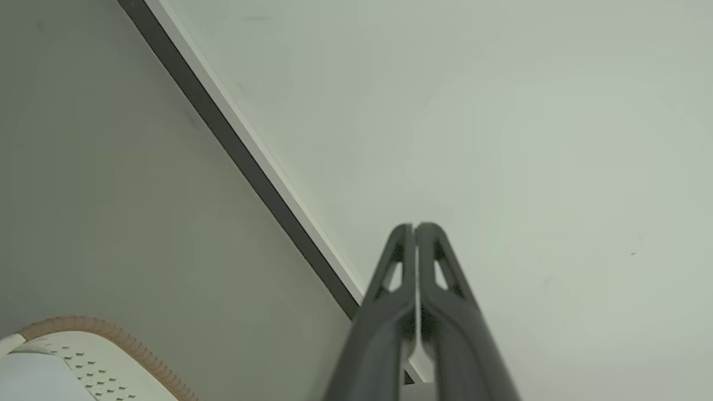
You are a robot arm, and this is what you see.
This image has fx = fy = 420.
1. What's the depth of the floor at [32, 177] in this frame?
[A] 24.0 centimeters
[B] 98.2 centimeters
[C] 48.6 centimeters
C
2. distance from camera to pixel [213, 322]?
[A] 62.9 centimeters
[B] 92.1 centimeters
A
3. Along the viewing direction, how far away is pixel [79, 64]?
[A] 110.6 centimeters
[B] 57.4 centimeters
B
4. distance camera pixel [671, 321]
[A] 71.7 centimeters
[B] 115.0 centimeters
A
